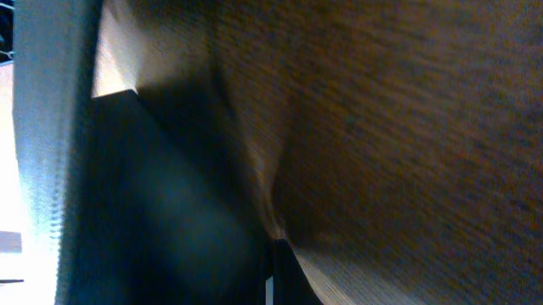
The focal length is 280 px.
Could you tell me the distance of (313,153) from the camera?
0.220 ft

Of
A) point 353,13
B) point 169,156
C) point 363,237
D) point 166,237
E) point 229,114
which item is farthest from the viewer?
point 169,156

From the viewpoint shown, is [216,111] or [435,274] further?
[216,111]

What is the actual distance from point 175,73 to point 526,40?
124mm

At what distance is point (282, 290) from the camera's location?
6.1cm

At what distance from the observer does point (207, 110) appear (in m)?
0.113

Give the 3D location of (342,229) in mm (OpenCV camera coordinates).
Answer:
(18, 20, 70)

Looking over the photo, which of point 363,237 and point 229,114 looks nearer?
point 363,237

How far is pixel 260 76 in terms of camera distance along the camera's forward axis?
0.072 meters

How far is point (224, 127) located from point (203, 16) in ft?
0.126

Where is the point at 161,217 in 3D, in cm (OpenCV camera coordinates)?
(-5.1, 3.0, 12.7)

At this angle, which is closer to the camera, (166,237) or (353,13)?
(353,13)

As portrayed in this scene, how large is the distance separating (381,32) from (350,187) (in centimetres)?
3.2

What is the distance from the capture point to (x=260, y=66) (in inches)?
2.78

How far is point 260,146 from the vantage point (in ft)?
0.288

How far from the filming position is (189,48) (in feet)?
0.335

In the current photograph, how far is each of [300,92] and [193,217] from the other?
9.2 centimetres

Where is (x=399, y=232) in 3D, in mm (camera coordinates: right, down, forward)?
(25, 16, 55)

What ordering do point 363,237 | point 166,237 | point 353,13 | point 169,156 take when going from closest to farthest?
1. point 353,13
2. point 363,237
3. point 166,237
4. point 169,156

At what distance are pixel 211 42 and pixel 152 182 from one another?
0.084 m

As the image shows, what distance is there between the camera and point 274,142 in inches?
3.15

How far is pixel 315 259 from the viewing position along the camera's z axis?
88mm
